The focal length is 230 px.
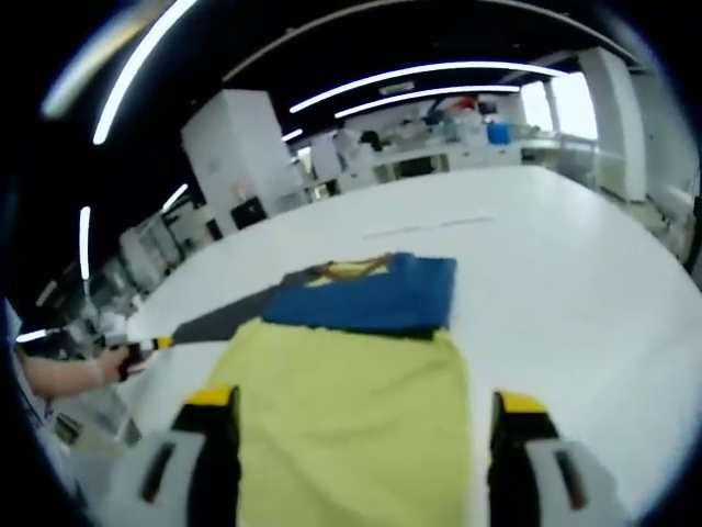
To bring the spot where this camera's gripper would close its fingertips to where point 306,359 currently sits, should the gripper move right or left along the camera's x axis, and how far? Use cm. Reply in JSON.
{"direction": "left", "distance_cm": 7.8}

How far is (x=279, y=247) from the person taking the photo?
69.7 centimetres

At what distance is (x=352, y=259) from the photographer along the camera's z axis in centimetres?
45.3

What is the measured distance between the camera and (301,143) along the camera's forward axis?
499.0 centimetres

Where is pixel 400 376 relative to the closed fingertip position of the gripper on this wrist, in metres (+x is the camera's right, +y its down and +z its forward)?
(0.027, 0.035, 0.081)

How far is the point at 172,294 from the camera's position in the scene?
77.3 cm

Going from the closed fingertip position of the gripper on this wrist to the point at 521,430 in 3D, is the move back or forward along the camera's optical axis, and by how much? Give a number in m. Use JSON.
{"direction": "back", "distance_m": 0.069}

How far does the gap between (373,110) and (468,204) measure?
21.219ft

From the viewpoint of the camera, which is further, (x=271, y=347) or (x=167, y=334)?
(x=167, y=334)

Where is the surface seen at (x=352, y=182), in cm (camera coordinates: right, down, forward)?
(-9.3, -106.8, 229.2)

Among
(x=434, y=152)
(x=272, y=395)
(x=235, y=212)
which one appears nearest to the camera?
(x=272, y=395)

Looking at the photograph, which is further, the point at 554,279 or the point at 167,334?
the point at 167,334

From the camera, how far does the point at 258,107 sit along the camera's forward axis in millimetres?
2284

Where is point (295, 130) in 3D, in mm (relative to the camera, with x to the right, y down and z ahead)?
(-1674, -3895, 4752)

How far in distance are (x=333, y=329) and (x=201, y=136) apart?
3329 millimetres

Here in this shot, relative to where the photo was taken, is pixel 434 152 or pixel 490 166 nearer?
pixel 490 166

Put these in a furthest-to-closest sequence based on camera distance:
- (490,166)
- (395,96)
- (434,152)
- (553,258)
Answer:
(395,96) > (434,152) > (490,166) > (553,258)

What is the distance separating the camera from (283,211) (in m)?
2.778

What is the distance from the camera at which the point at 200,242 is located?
4369 mm

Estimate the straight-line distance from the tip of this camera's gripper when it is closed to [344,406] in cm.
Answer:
9.8

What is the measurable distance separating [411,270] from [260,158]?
9.544ft

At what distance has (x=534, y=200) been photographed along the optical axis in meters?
0.445

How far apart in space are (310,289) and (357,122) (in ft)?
21.823

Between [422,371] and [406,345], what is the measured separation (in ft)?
0.129

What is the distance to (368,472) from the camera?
0.448 feet

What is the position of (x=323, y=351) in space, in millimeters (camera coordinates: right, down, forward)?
(-46, 83, 267)

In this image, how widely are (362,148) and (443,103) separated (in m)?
4.872
